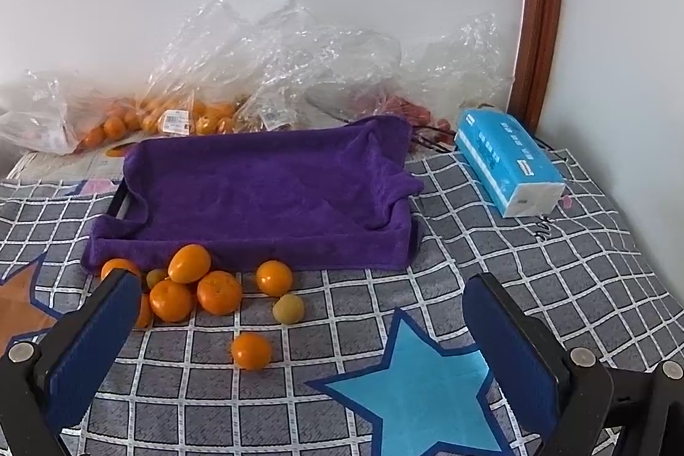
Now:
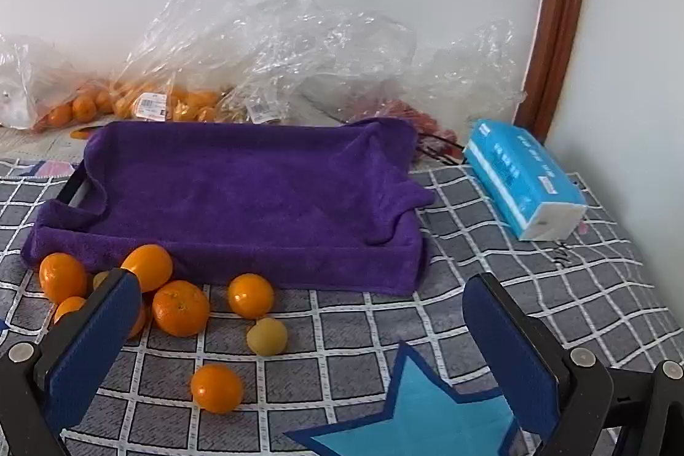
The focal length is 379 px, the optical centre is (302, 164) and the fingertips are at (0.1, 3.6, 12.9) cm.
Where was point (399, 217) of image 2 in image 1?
[393, 205]
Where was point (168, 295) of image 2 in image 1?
[208, 283]
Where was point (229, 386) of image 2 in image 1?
[260, 350]
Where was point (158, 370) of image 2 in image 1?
[205, 343]
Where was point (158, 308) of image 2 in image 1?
[202, 294]
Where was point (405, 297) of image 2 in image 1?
[399, 271]
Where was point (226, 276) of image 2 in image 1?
[253, 264]
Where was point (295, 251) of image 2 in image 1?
[307, 240]
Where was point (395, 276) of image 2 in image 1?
[389, 254]
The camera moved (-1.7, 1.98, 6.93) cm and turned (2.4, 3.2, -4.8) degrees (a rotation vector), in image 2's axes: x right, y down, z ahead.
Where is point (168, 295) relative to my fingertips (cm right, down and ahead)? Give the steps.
Same point in image 1: (208, 283)
Lens distortion: too large to triangulate
Depth by eye ≈ 23.9 cm
Right of the camera ≈ -9.3 cm
Down from the camera ≈ 9.1 cm
From the fingertips = (right, down, depth) - fingertips = (-9.3, 9.1, 23.9) - (0.1, 3.6, 12.9) = (-9.4, 5.5, 11.0) cm
Between the fingers? no
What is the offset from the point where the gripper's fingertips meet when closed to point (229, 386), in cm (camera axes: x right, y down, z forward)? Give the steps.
Same point in image 1: (260, 350)
Lens distortion: too large to triangulate
Depth by eye ≈ 19.2 cm
Right of the camera ≈ -4.3 cm
Down from the camera ≈ 13.0 cm
From the fingertips = (right, down, depth) - fingertips = (-4.3, 13.0, 19.2) - (0.1, 3.6, 12.9) = (-4.4, 9.4, 6.3) cm
Between the fingers? no
